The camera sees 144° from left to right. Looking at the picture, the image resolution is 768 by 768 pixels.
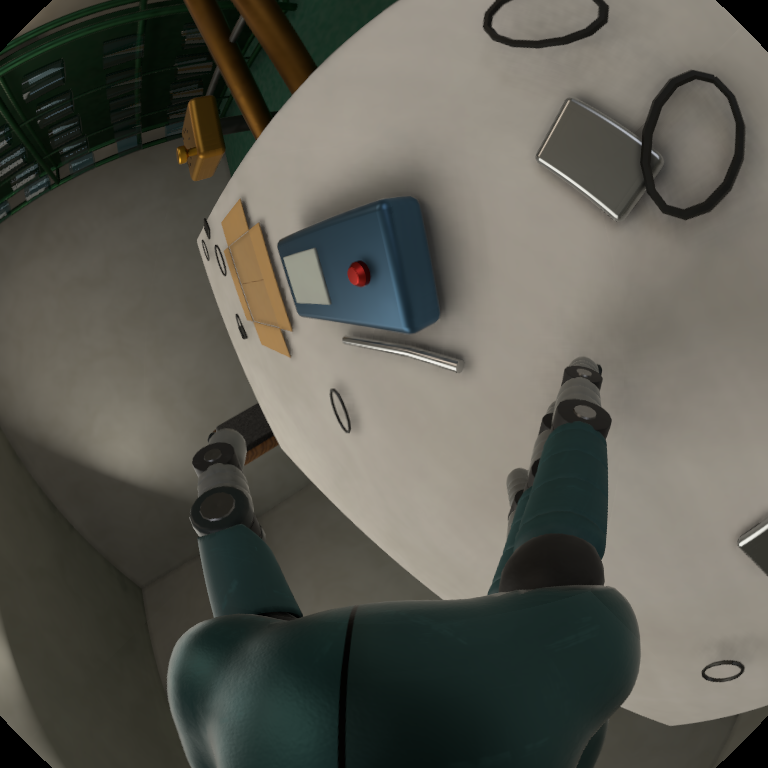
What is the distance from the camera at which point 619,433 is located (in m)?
0.138

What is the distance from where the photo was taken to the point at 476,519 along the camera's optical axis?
302 mm

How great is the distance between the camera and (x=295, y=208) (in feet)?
0.930

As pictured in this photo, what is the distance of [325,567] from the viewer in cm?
253.0

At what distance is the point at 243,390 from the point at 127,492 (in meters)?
1.686

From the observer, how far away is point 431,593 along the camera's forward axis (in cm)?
211.4

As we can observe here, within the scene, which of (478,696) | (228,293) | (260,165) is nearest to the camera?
(478,696)

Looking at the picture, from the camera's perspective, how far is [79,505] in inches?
70.33

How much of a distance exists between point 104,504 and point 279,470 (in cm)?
208.7

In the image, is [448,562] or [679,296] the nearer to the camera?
[679,296]

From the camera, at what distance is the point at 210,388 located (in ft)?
8.525

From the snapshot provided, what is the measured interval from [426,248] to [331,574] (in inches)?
117.63

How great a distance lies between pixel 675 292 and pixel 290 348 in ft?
1.657

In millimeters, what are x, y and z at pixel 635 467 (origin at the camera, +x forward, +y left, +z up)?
(135, -151, -50)

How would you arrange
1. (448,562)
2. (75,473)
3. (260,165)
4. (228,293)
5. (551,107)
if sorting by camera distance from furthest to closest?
(75,473) > (228,293) > (448,562) > (260,165) > (551,107)

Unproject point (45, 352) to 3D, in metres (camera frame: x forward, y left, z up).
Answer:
(1.432, 2.885, 0.268)

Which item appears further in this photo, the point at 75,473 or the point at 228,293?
the point at 75,473

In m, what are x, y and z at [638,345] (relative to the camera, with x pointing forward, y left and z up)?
(0.112, -0.123, 0.019)

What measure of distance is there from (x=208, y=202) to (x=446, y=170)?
116.38 inches

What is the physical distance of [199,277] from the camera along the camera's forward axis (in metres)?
2.274

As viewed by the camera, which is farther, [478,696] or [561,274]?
[561,274]

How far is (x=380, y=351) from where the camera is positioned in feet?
0.959

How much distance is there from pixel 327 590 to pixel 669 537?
2894 mm
